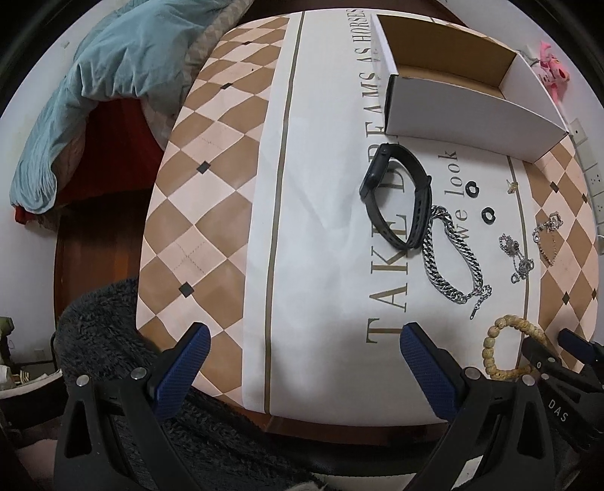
| point-to-point distance the white cardboard box at 464,98–the tablecloth at 313,211 (mm) | 149 |
| the point at 404,284–the point at 419,273 distance (mm) | 15 |
| the tablecloth at 313,211 observed depth (mm) | 177 |
